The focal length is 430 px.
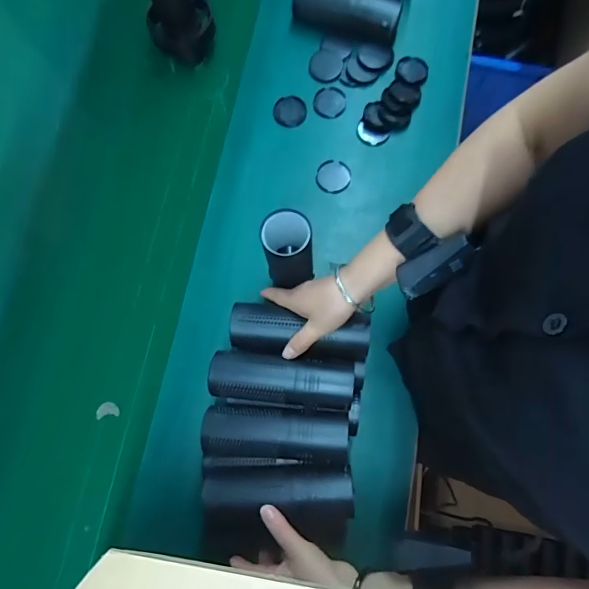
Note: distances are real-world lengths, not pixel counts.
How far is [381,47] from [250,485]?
671 mm

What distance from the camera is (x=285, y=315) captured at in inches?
19.66

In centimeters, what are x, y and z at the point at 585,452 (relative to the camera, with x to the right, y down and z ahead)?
(13.4, 7.2, 18.7)

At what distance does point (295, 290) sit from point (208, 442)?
0.195m

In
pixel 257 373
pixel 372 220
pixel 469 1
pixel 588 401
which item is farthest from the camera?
pixel 469 1

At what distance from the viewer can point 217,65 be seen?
0.813m

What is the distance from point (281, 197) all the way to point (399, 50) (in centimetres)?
68.5

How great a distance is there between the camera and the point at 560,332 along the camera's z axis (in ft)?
0.676

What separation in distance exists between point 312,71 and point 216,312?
15.98 inches

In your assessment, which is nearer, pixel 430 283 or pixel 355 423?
pixel 430 283

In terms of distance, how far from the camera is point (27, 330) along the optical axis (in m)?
0.916

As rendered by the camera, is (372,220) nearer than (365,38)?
Yes

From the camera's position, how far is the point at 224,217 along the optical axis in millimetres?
645

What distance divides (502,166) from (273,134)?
36.9 cm

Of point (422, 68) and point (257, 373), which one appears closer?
point (257, 373)

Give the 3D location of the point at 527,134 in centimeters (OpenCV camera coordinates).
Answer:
(19.2, -13.0, 34.8)

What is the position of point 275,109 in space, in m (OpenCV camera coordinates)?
(-0.026, -0.279, 0.669)

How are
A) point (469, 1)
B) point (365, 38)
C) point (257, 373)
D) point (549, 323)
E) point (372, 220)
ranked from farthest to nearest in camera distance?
1. point (469, 1)
2. point (365, 38)
3. point (372, 220)
4. point (257, 373)
5. point (549, 323)

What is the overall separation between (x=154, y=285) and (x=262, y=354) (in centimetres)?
58.8

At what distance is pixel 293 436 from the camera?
0.471 metres

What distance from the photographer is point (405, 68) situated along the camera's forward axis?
0.682 metres

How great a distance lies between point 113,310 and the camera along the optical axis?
0.976 m

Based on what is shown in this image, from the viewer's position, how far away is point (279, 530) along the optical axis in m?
0.429
